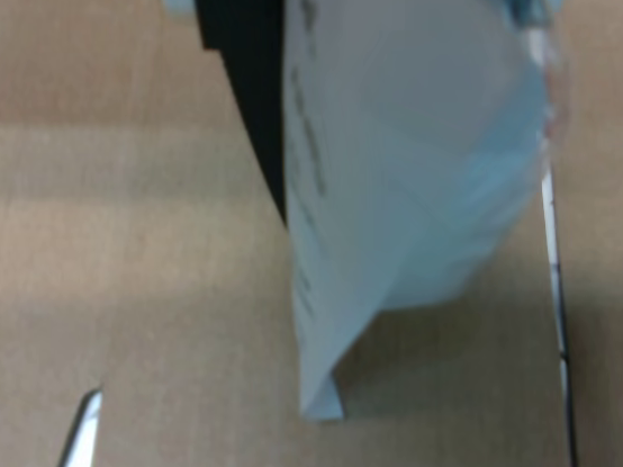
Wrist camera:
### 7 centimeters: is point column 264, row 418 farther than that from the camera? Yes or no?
Yes

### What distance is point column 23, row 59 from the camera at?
About 14.6 centimeters

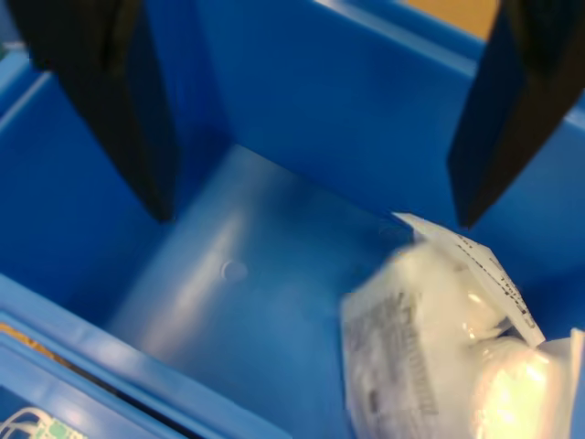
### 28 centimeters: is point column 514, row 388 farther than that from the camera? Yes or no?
No

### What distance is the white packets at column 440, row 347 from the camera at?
About 20.7 centimeters

